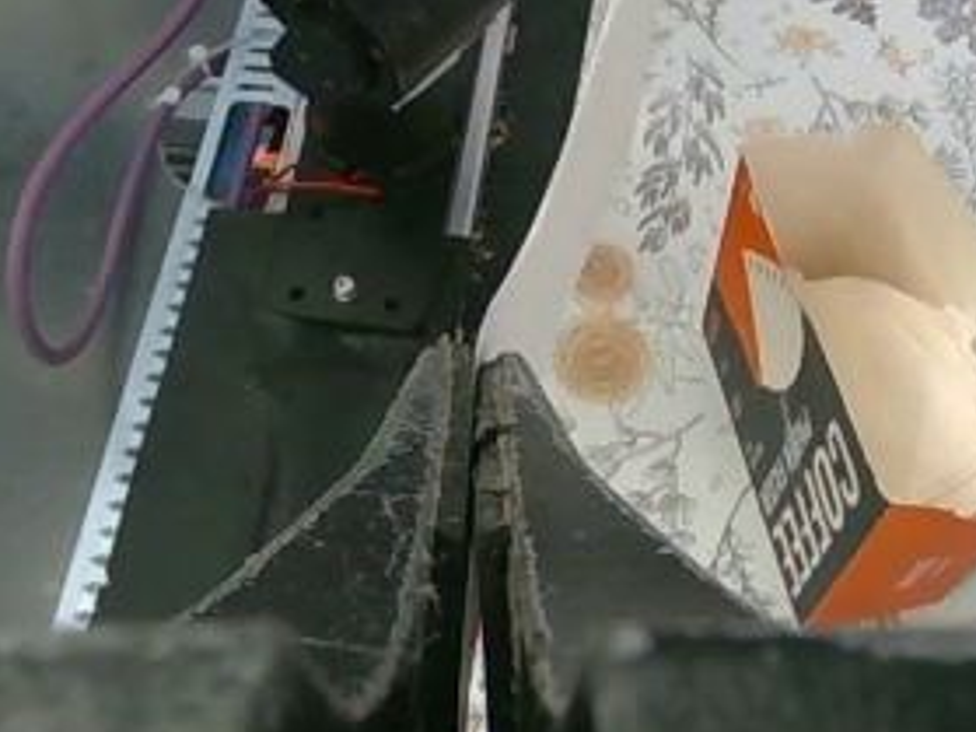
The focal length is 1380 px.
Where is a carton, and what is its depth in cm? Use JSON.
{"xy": [890, 373], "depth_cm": 44.9}
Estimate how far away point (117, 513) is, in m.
0.530
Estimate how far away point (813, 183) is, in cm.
47.8
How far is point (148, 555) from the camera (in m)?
0.519
